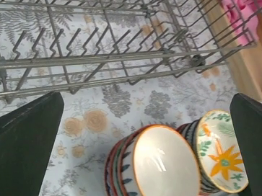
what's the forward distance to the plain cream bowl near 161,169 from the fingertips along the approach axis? Moving straight along its axis, the tool tip reaches the level of the plain cream bowl near 161,169 after 4.1 centimeters.
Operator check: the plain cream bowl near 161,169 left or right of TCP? Aligning the TCP with the plain cream bowl near 161,169 requires a shift to the right.
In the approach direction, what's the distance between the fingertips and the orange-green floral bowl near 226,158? In the gripper's forward direction, the gap from the tips to the orange-green floral bowl near 226,158 measures 8.9 centimeters.
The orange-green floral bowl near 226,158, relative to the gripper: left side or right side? The side of the gripper that the orange-green floral bowl near 226,158 is on is the right.
